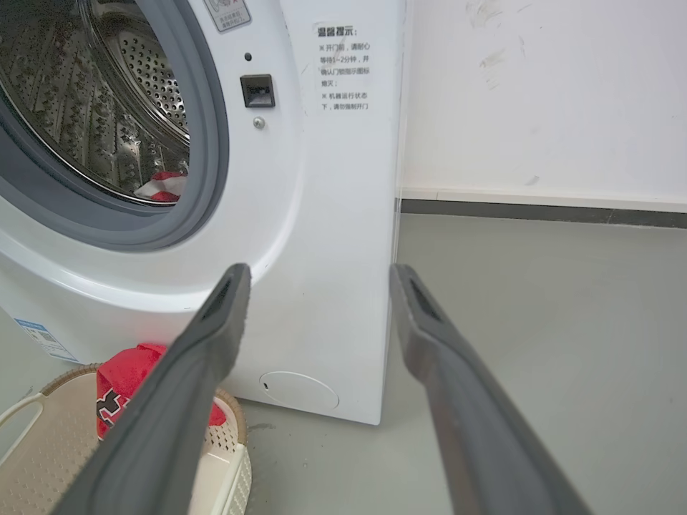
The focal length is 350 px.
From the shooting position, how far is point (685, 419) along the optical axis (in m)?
0.52

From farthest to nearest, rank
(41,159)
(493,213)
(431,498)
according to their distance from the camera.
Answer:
1. (493,213)
2. (431,498)
3. (41,159)

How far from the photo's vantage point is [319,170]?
0.25 m

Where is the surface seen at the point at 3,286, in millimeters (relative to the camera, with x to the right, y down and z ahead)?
(-495, 43, 458)

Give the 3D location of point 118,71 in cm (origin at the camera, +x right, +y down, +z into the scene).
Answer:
(-42.2, -35.0, 61.2)

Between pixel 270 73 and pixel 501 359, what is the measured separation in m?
0.58

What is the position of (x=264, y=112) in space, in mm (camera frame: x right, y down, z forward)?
(-58, -107, 253)

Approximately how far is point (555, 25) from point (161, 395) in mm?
840

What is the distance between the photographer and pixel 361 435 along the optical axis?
1.725 feet

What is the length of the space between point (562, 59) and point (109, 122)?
836 millimetres

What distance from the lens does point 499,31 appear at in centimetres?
66.4

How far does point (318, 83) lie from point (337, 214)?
97 mm

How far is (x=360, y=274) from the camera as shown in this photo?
316 millimetres

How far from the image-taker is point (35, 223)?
387mm

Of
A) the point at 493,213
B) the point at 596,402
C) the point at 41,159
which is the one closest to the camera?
the point at 41,159

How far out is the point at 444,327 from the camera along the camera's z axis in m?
0.09

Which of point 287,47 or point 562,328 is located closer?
point 287,47

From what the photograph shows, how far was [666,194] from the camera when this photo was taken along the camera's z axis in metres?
0.79

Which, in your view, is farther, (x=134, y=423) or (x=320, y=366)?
(x=320, y=366)

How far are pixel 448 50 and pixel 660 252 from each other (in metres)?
0.62

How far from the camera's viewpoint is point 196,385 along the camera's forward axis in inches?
2.73

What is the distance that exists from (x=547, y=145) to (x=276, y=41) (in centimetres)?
74.9

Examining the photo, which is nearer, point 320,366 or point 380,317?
point 380,317
